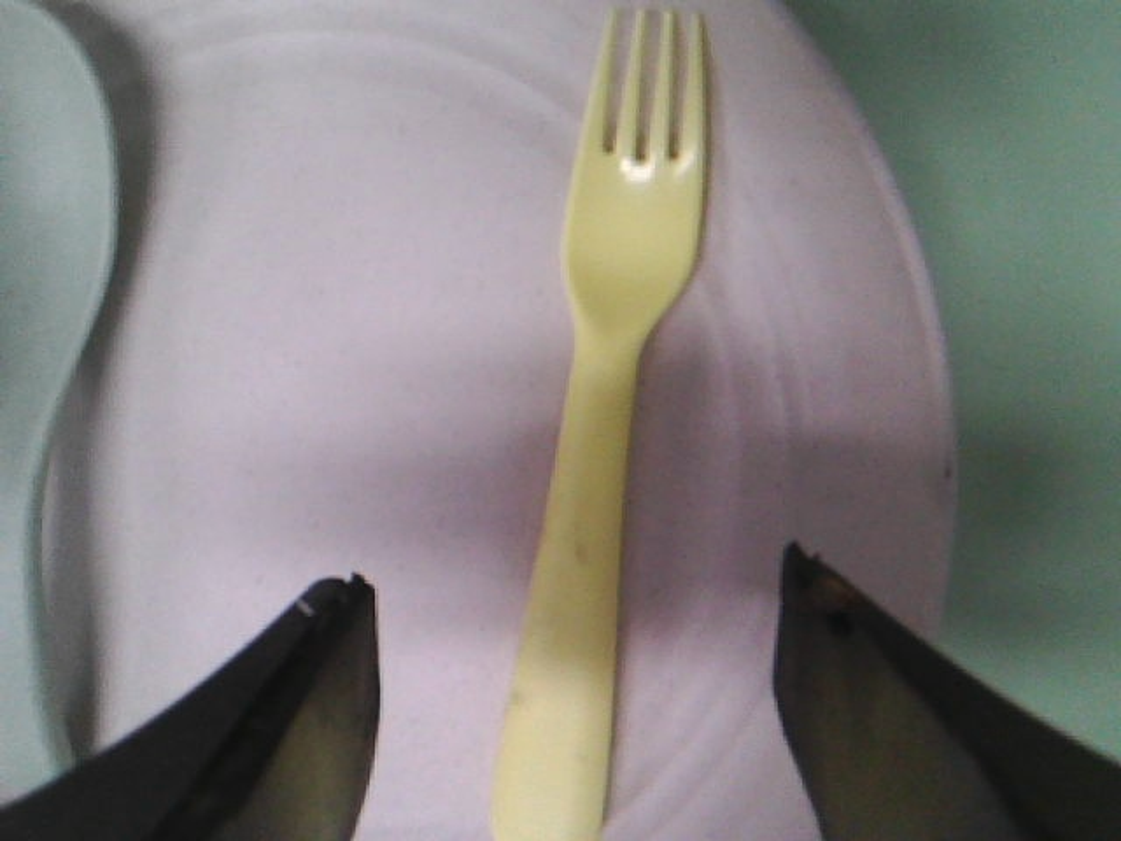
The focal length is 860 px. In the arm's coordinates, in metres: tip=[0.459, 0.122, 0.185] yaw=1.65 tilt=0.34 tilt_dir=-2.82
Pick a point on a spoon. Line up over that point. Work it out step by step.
Spoon: at (56, 139)
Where the gripper would land: (597, 559)
Error right in the image ≈ -0.106 m
Error up in the image ≈ 0.085 m
Image right, in the arm's axes = (cos(yaw), sin(yaw)) = (cos(1.65), sin(1.65)) = (-0.079, 0.997)
Image up, in the arm's axes = (-sin(yaw), cos(yaw)) = (-0.997, -0.079)
Move = error right * image right + error up * image up = -0.106 * (-0.079, 0.997) + 0.085 * (-0.997, -0.079) = (-0.076, -0.112) m
Target = tip + move = (0.459, 0.122) + (-0.076, -0.112) = (0.383, 0.010) m
Length of the move = sqrt((-0.076)^2 + (-0.112)^2) = 0.135 m
Already lined up (within 0.02 m)? 0.135 >= 0.02, so no
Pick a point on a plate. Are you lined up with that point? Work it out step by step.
Plate: at (321, 393)
Where the gripper would land: (597, 559)
Error right in the image ≈ -0.056 m
Error up in the image ≈ 0.033 m
Image right, in the arm's axes = (cos(yaw), sin(yaw)) = (cos(1.65), sin(1.65)) = (-0.079, 0.997)
Image up, in the arm's axes = (-sin(yaw), cos(yaw)) = (-0.997, -0.079)
Move = error right * image right + error up * image up = -0.056 * (-0.079, 0.997) + 0.033 * (-0.997, -0.079) = (-0.028, -0.058) m
Target = tip + move = (0.459, 0.122) + (-0.028, -0.058) = (0.431, 0.064) m
Length of the move = sqrt((-0.028)^2 + (-0.058)^2) = 0.064 m
Lined up (within 0.02 m)? 0.064 >= 0.02, so no
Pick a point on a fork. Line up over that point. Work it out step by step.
Fork: at (636, 197)
Where the gripper would land: (597, 559)
Error right in the image ≈ 0.009 m
Error up in the image ≈ 0.068 m
Image right, in the arm's axes = (cos(yaw), sin(yaw)) = (cos(1.65), sin(1.65)) = (-0.079, 0.997)
Image up, in the arm's axes = (-sin(yaw), cos(yaw)) = (-0.997, -0.079)
Move = error right * image right + error up * image up = 0.009 * (-0.079, 0.997) + 0.068 * (-0.997, -0.079) = (-0.069, 0.004) m
Target = tip + move = (0.459, 0.122) + (-0.069, 0.004) = (0.390, 0.126) m
Length of the move = sqrt((-0.069)^2 + 0.004^2) = 0.069 m
Already lined up (within 0.02 m)? 0.069 >= 0.02, so no
